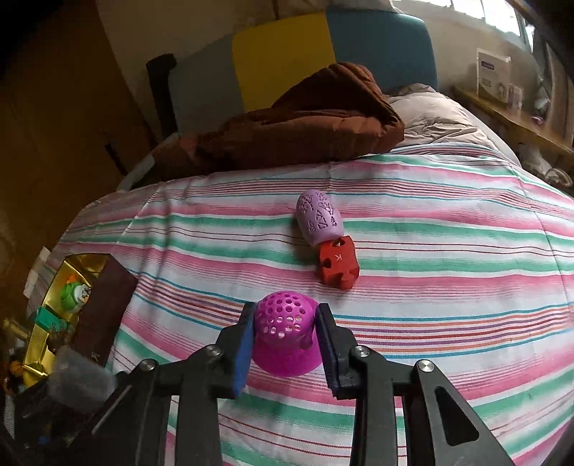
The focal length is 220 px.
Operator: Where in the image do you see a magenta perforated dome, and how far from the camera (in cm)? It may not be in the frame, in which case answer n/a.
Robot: (285, 333), 11 centimeters
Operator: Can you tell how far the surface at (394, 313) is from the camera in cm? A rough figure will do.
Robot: 16 centimeters
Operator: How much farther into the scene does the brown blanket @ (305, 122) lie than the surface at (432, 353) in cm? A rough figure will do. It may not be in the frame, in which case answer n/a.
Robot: 15 centimeters
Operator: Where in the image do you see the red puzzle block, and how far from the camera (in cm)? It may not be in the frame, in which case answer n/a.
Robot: (337, 263), 19 centimeters
